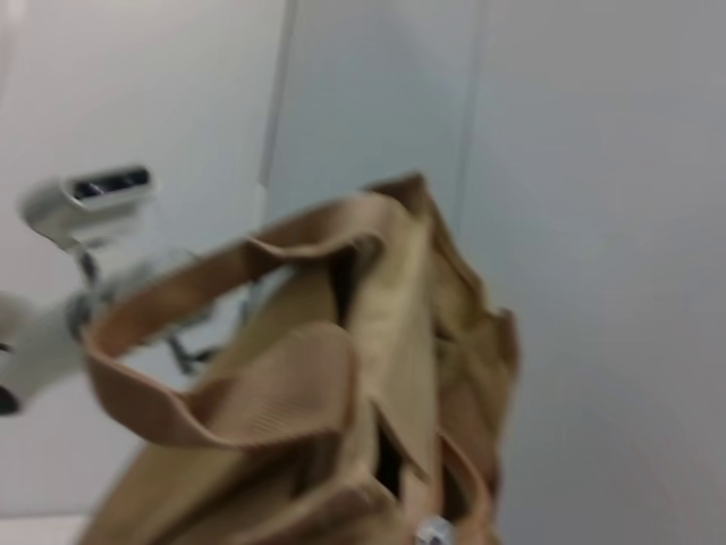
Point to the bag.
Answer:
[374, 397]

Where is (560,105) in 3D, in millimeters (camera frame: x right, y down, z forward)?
(206, -183, 749)

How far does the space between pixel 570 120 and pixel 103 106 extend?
582mm

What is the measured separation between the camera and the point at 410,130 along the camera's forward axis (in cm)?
89.8

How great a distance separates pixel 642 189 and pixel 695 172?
4.9 cm

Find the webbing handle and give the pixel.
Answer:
(170, 298)

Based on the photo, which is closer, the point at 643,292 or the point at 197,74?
the point at 643,292

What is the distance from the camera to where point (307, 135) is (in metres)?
1.033

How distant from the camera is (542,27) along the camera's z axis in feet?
2.565

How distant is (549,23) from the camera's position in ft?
2.547

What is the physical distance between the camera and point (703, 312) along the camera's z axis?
62.2 centimetres

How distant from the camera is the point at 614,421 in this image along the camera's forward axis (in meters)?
0.657

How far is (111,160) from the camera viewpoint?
906 mm

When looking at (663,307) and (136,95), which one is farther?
(136,95)

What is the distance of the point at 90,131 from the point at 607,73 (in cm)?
62.6

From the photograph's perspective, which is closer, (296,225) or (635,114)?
(296,225)

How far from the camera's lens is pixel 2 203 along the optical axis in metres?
0.817

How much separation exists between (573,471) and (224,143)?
0.666 m

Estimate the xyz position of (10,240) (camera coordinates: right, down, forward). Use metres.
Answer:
(-0.427, -0.040, 0.824)
